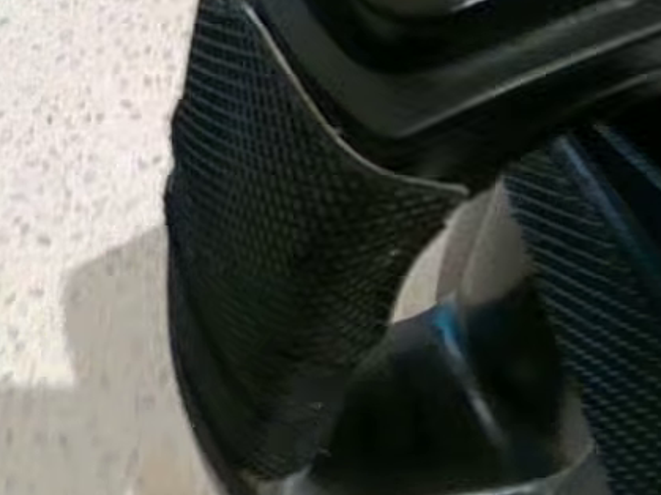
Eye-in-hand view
Question: Under 1.6 inches from the camera, the point at (284, 319)?
(A) No
(B) Yes
Answer: A

Question: Answer this for the image: the point at (223, 60) closer to the camera than the point at (235, 450)?
(A) Yes
(B) No
Answer: A

Question: Is the point at (660, 63) more in the foreground than the point at (90, 327)?
(A) Yes
(B) No
Answer: A

Question: How far from the camera would you say the point at (224, 279) is?
(A) 4.1 inches
(B) 2.0 inches
Answer: A

